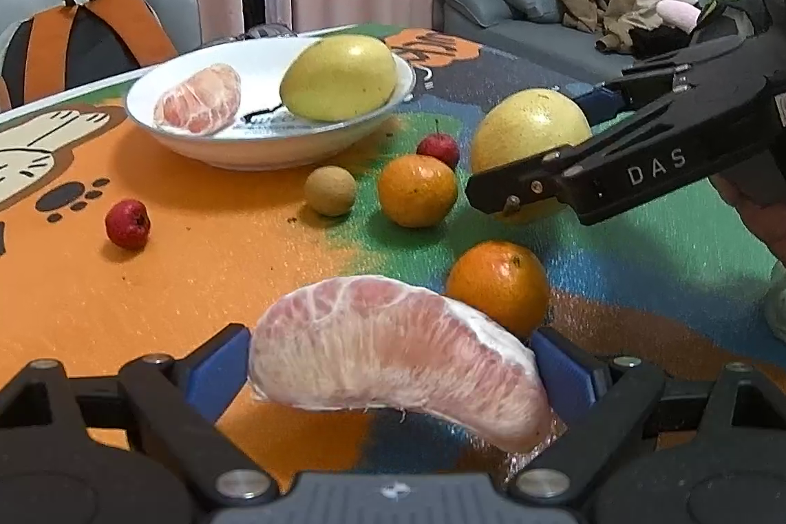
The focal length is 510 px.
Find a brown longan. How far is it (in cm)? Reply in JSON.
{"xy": [331, 189], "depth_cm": 25.9}
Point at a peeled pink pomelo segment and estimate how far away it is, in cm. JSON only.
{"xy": [399, 357], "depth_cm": 13.2}
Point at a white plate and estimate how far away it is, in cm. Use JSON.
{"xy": [177, 139], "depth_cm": 26.1}
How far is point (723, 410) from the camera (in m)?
0.068
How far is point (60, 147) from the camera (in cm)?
33.6
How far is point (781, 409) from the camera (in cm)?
6.5
